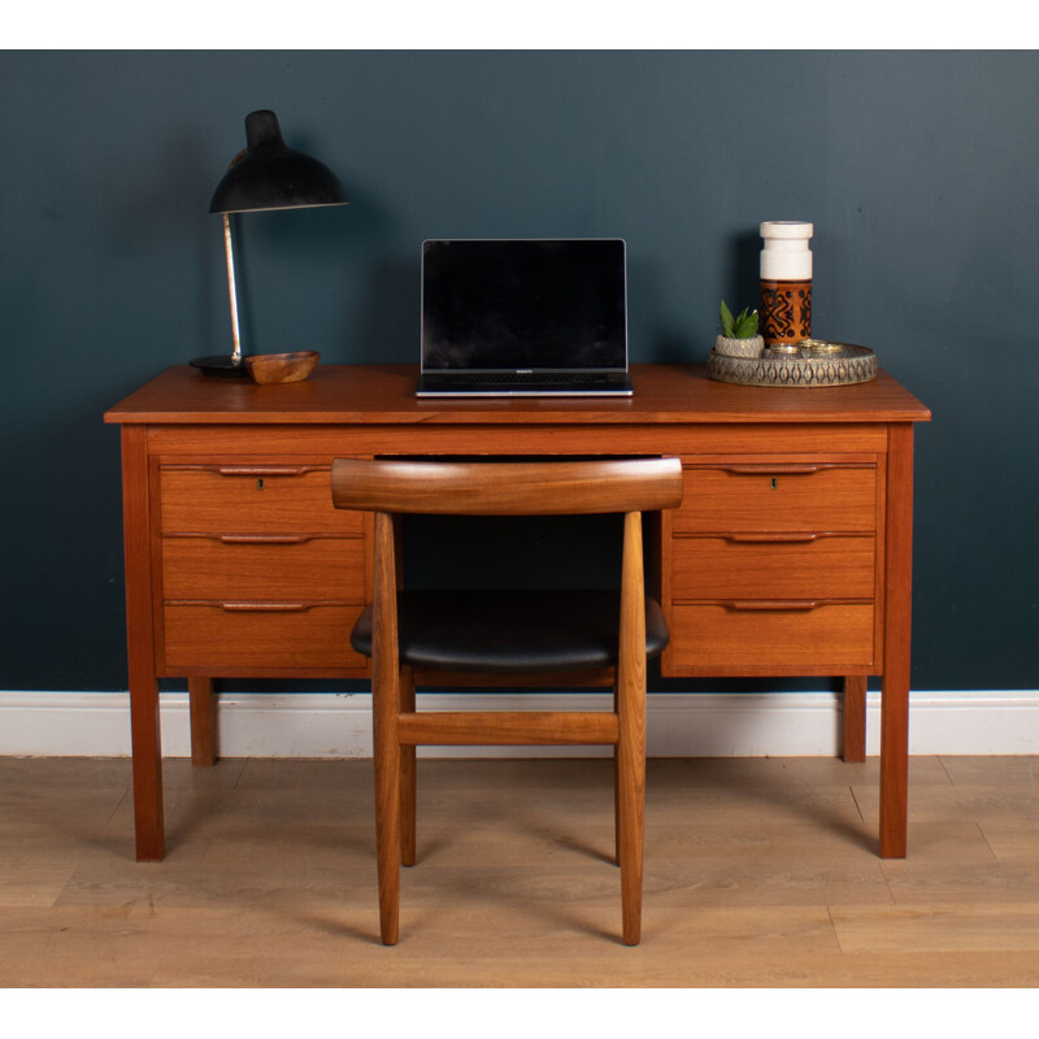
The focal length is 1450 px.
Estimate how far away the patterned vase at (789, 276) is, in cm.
281.2
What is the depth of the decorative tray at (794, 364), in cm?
268.0
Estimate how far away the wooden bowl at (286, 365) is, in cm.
274.6
